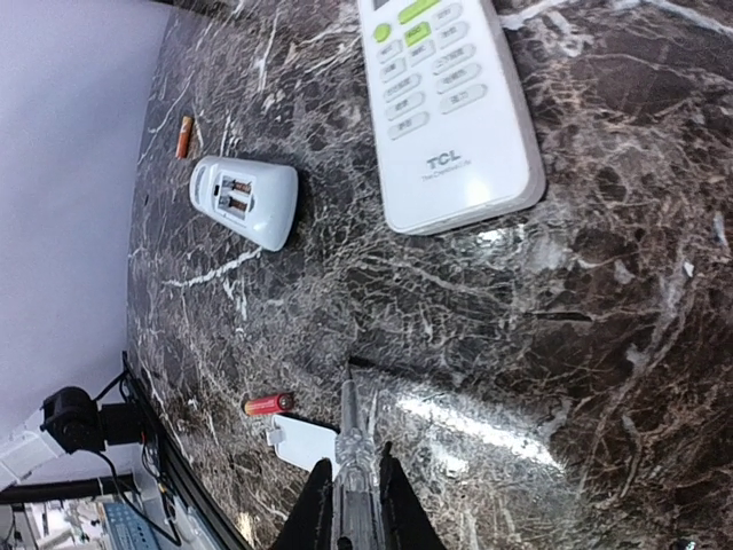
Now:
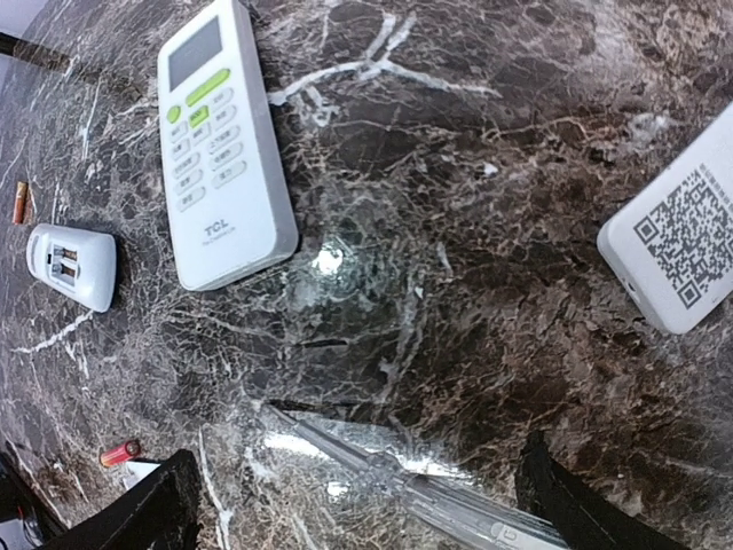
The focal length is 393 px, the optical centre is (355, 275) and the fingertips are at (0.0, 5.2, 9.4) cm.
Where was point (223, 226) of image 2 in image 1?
[453, 159]
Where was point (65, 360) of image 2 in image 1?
[221, 298]
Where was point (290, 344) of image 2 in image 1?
[517, 311]
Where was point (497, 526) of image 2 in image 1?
out of view
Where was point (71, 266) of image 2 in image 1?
[242, 199]
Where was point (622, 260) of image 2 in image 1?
out of view
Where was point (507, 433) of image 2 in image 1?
out of view
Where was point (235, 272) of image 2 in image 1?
[466, 215]
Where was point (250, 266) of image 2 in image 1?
[488, 210]
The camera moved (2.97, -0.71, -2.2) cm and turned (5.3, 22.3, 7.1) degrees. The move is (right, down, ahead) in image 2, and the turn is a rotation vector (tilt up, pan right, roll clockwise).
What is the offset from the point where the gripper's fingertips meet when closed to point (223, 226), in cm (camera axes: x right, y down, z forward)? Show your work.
Same point in image 1: (453, 159)
Lens distortion: too large to triangulate
Depth ≈ 14.1 cm
Right of the camera ≈ -4.9 cm
Down from the camera ≈ -1.8 cm
Offset = (right, down, depth) − fingertips = (-4.9, -1.8, 14.1) − (0.0, 5.2, 9.4) = (-4.9, -7.0, 4.7) cm
Between the fingers? no
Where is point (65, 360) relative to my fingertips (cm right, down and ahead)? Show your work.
Same point in image 1: (221, 298)
Lens distortion: too large to triangulate
Depth ≈ 23.8 cm
Right of the camera ≈ -22.0 cm
Down from the camera ≈ 6.4 cm
Offset = (right, down, depth) − fingertips = (-22.0, 6.4, 23.8) − (0.0, 5.2, 9.4) = (-22.0, 1.2, 14.4) cm
Between the fingers? no
